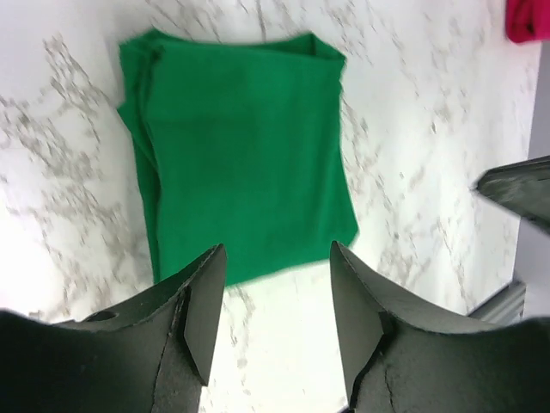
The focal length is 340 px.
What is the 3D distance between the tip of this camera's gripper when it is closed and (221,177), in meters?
0.12

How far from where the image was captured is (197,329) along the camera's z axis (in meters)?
0.10

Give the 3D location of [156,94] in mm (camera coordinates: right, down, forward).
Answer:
(-82, -75, 222)

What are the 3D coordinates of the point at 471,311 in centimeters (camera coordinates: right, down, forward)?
(35.5, 19.3, 62.0)

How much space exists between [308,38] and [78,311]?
11.59 inches

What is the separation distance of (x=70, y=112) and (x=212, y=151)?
3.79 inches

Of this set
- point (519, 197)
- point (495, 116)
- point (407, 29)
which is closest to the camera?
point (519, 197)

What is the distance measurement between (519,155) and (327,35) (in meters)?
0.46

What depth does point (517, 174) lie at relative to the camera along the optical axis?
0.17m

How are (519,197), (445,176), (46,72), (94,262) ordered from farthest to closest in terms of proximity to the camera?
1. (445,176)
2. (94,262)
3. (46,72)
4. (519,197)

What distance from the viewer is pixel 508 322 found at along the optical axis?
71.2cm

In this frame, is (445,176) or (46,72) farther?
(445,176)

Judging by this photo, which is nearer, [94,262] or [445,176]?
[94,262]

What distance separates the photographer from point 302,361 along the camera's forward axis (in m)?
0.40

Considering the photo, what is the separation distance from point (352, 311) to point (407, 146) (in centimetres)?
35.9

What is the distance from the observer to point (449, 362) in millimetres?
49

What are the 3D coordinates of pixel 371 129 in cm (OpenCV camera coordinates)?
(10.2, -8.7, 37.4)

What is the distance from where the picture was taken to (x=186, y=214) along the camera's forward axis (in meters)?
0.24

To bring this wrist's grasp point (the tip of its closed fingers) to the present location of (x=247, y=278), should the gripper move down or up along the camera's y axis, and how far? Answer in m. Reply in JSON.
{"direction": "down", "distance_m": 0.039}

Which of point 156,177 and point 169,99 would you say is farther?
point 156,177

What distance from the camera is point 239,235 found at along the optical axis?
267 millimetres

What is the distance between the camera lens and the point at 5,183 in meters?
0.21

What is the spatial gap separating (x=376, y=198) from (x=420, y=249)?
0.442 feet

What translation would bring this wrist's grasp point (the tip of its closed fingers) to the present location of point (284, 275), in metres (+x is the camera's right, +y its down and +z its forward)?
(0.006, 0.053, 0.206)

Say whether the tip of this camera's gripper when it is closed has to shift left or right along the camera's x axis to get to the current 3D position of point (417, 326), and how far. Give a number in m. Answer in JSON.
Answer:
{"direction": "right", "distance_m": 0.026}

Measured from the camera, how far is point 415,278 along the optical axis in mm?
491

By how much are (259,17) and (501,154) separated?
18.39 inches
